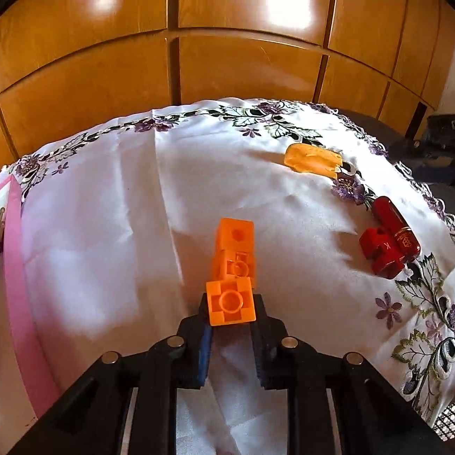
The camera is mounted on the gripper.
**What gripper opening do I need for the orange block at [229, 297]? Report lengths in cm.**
Somewhere near 2.0 cm.

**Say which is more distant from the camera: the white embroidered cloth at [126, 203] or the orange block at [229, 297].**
The more distant is the white embroidered cloth.

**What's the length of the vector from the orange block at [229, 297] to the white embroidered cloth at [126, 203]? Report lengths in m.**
approx 0.132 m

